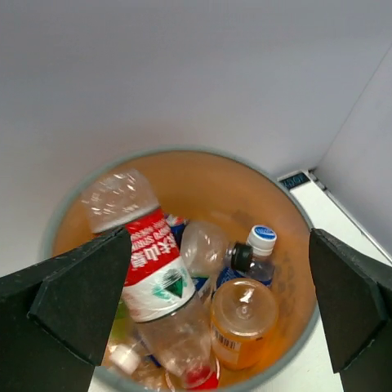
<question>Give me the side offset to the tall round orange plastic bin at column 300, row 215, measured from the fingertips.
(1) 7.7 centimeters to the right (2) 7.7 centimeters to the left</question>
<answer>1</answer>
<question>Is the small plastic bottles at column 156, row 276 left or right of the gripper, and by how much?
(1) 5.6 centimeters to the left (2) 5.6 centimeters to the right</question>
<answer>1</answer>
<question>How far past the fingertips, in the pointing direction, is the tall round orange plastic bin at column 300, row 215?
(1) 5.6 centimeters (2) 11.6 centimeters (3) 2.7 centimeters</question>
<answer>2</answer>
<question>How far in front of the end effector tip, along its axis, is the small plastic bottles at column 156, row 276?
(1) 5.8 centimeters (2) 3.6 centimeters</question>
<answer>2</answer>
